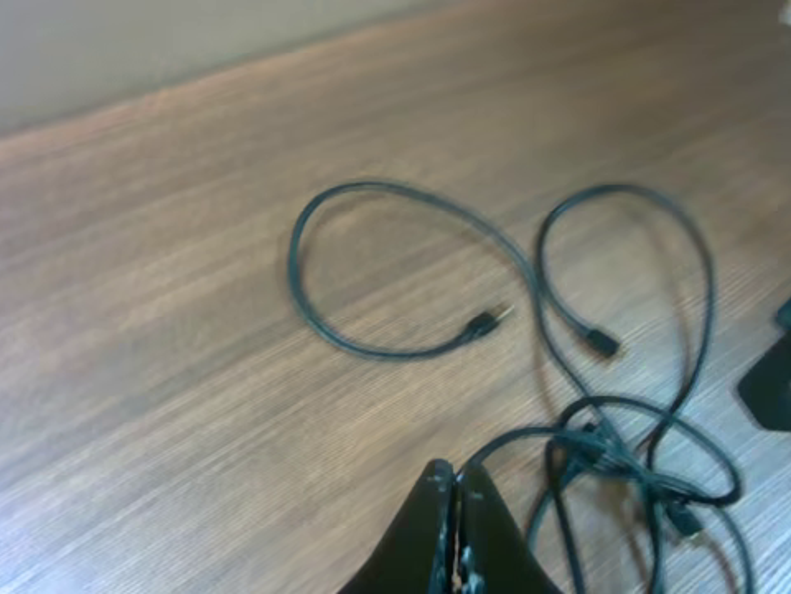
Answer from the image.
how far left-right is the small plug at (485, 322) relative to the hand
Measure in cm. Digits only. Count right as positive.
1.5
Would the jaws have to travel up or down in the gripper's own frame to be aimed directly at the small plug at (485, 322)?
down
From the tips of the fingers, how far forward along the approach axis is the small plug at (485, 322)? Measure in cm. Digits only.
24.2
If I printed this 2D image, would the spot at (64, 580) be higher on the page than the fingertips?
no
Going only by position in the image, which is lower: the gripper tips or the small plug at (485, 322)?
the gripper tips
